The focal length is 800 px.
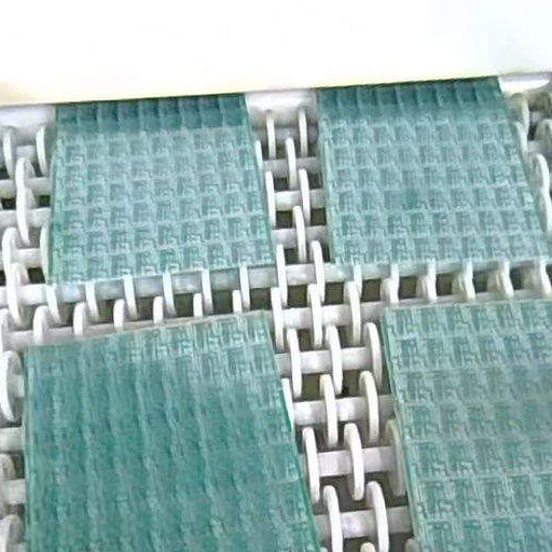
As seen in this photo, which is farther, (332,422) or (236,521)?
(332,422)

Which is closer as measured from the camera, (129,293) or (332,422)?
(332,422)

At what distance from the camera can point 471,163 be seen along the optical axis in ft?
1.85

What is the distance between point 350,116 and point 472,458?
29.0cm

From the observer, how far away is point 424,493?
0.40 m

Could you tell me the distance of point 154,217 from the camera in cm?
53.3

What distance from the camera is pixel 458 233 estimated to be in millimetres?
518

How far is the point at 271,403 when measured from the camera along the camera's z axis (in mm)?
435

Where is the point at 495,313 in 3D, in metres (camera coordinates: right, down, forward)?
(0.131, 0.022, 0.472)

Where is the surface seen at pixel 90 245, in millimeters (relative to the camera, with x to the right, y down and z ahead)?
(-118, -19, 515)

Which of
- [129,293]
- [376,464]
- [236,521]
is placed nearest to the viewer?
[236,521]

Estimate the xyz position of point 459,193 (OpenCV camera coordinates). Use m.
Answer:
(0.124, -0.055, 0.544)

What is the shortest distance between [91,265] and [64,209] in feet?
0.18

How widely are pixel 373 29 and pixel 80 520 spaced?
531mm

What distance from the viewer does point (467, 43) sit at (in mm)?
753

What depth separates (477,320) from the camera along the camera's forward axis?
469 mm

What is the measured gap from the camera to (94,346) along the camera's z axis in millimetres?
463

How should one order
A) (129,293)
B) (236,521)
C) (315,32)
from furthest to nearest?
(315,32) → (129,293) → (236,521)

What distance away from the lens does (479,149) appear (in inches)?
22.62

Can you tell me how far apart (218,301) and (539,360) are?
201 millimetres

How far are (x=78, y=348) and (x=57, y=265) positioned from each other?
6.8cm

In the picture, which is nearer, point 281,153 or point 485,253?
point 485,253

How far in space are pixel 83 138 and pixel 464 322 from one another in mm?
305
